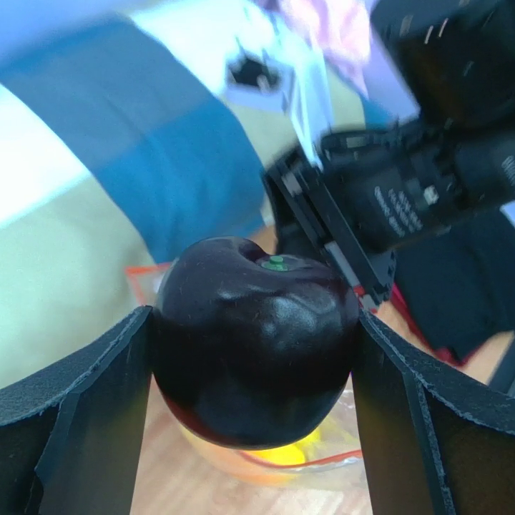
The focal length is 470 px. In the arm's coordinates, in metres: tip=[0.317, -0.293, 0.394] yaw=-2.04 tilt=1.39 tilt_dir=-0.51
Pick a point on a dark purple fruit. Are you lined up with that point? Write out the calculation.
Dark purple fruit: at (254, 354)
Where the gripper would land if it went straight down: (254, 321)
Gap right in the image ≈ -0.005 m
Gap up in the image ≈ -0.019 m
Image right, in the arm's axes = (cos(yaw), sin(yaw)) = (cos(-2.04), sin(-2.04)) = (-0.452, -0.892)
Image up, in the arm's axes = (-sin(yaw), cos(yaw)) = (0.892, -0.452)
Move = gap right · image right + gap up · image up = -0.005 · (-0.452, -0.892) + (-0.019) · (0.892, -0.452) = (-0.015, 0.013) m
Target = tip + move = (0.317, -0.293) + (-0.015, 0.013) = (0.302, -0.280) m
Distance to move = √((-0.015)² + 0.013²) = 0.01985 m
Lined up (within 0.02 m)? 0.01985 < 0.02, so yes
